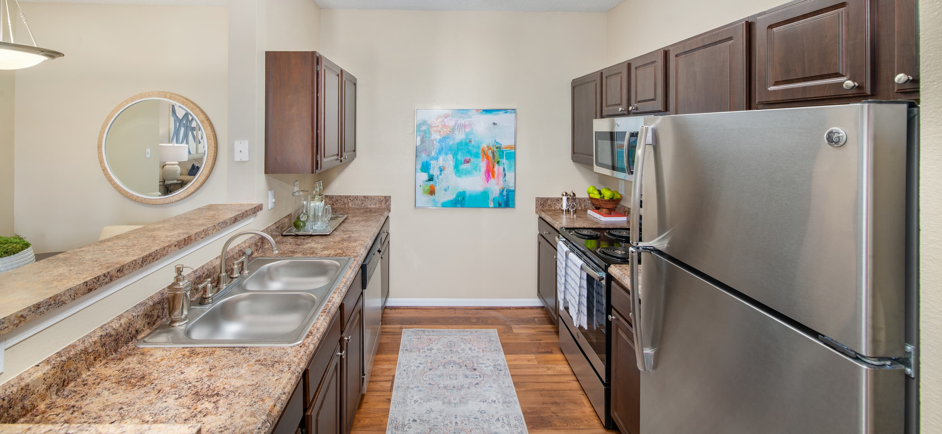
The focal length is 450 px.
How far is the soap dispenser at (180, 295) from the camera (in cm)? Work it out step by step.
Opposite edges: (178, 264), (178, 326)
Physical size ≈ 20.2 cm
Apparent size = 326 − 264 = 62 px
Depth = focal length × physical size ÷ apparent size = 450 × 20.2 ÷ 62 = 146.6 cm
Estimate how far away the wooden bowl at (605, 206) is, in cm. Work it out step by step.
Opposite edges: (589, 199), (620, 201)
Physical size ≈ 25.1 cm
Apparent size = √((620 − 589)² + (201 − 199)²) = 31 px
Depth = focal length × physical size ÷ apparent size = 450 × 25.1 ÷ 31 = 364.4 cm
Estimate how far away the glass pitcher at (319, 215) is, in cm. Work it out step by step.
Opposite edges: (319, 201), (319, 233)
Physical size ≈ 21.2 cm
Apparent size = 233 − 201 = 32 px
Depth = focal length × physical size ÷ apparent size = 450 × 21.2 ÷ 32 = 298.1 cm
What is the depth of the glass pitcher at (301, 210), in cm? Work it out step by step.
Opposite edges: (301, 190), (298, 231)
Physical size ≈ 27.5 cm
Apparent size = √((301 − 298)² + (231 − 190)²) = 41 px
Depth = focal length × physical size ÷ apparent size = 450 × 27.5 ÷ 41 = 301.8 cm
